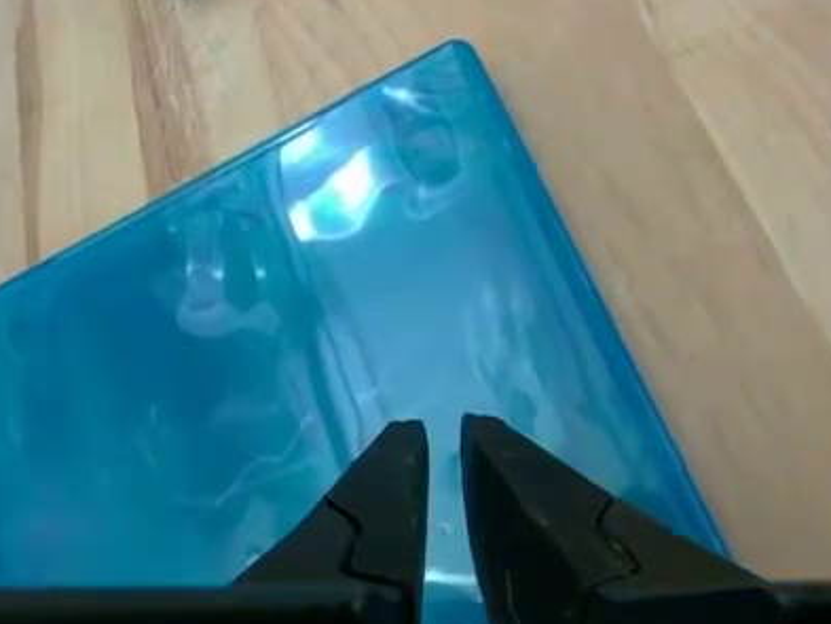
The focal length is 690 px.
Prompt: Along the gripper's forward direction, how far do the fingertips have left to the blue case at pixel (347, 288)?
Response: 0.050 meters

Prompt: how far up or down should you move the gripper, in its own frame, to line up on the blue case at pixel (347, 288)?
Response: 0.008 meters up

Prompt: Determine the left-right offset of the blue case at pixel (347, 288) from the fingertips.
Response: 0.016 meters left

